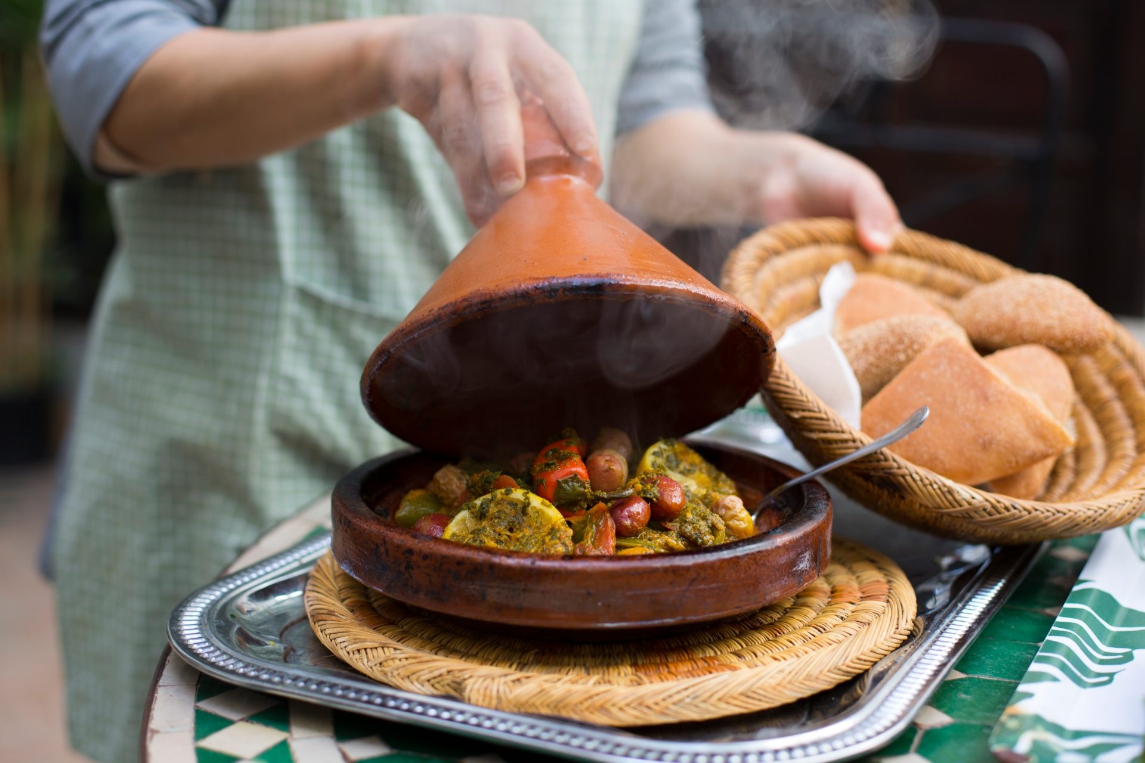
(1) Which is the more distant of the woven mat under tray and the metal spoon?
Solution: The metal spoon.
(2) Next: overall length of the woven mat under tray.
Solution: Roughly 11.1 inches.
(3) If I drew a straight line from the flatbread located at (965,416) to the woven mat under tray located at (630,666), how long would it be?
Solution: Roughly 11.0 inches.
